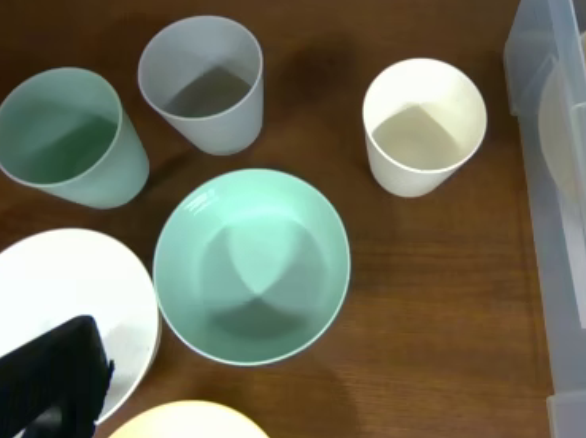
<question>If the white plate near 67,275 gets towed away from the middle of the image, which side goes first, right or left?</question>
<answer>left</answer>
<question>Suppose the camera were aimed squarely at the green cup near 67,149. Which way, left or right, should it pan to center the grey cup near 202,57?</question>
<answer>right</answer>
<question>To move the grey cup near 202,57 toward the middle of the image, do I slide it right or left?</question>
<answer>right</answer>
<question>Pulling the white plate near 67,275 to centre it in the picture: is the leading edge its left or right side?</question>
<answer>right</answer>
